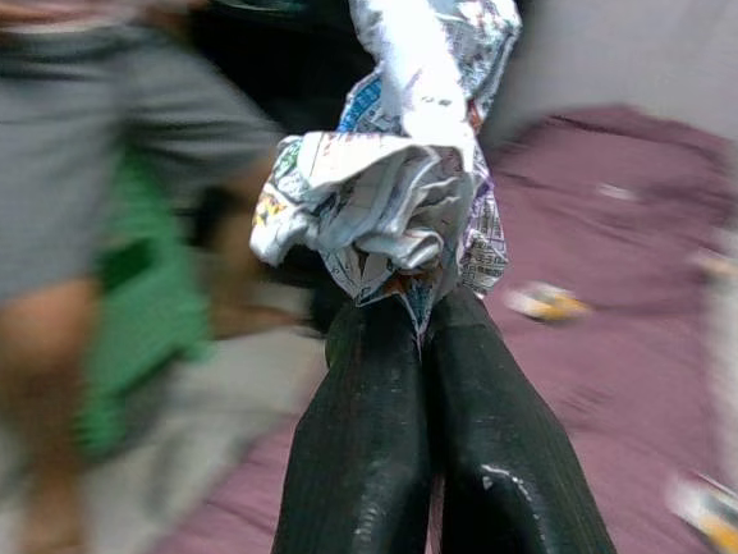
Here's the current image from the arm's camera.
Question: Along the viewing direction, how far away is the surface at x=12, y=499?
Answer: 87.9 cm.

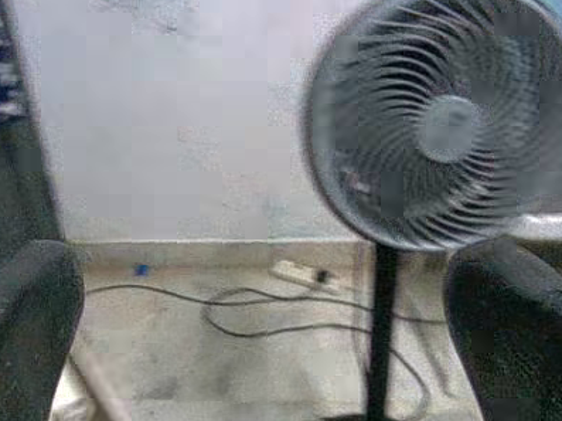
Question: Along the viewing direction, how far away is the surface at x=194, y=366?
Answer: 114.8 cm.

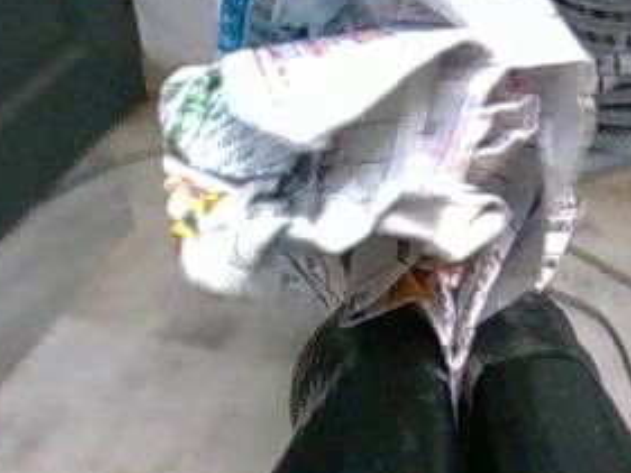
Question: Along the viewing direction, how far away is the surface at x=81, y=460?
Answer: 94.1 cm.

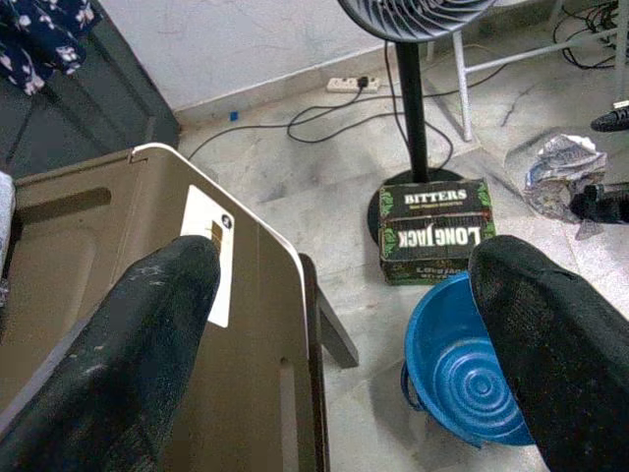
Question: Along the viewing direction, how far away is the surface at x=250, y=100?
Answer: 135.4 cm.

